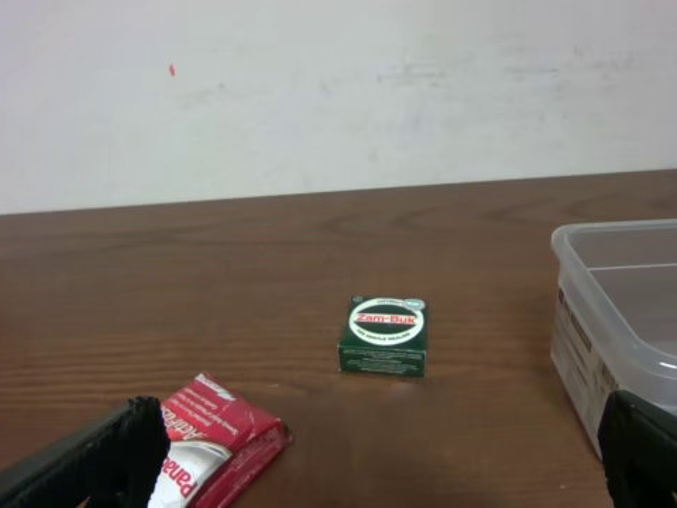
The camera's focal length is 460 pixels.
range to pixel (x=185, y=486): 233mm
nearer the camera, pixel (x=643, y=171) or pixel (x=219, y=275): pixel (x=219, y=275)
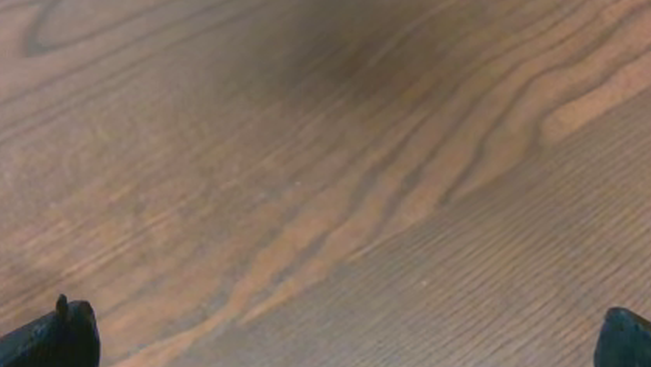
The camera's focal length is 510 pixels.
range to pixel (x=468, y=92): 330mm
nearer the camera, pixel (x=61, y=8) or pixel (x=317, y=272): pixel (x=317, y=272)
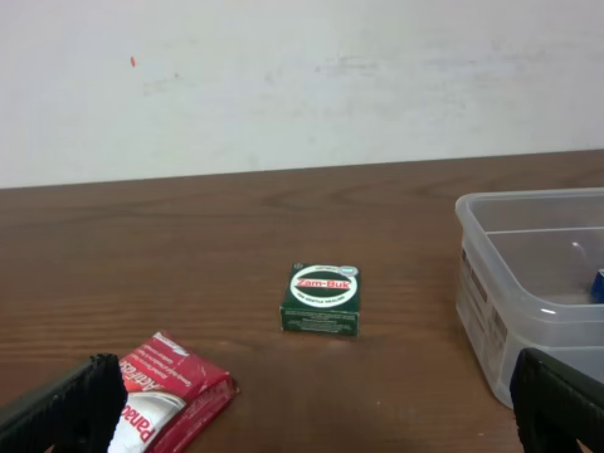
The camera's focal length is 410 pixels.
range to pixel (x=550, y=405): 79mm
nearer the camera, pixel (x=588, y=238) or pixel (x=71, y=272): pixel (x=588, y=238)
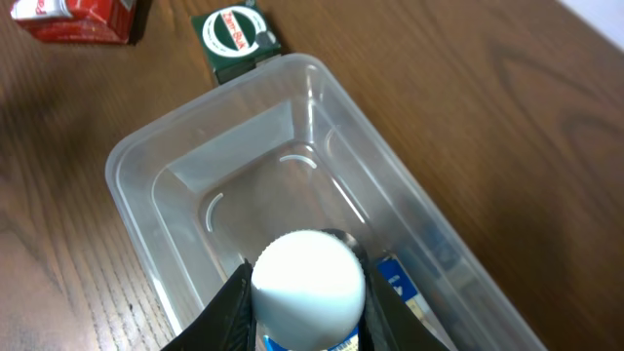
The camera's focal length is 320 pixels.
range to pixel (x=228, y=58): 266mm
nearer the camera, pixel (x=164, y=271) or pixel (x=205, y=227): pixel (x=164, y=271)
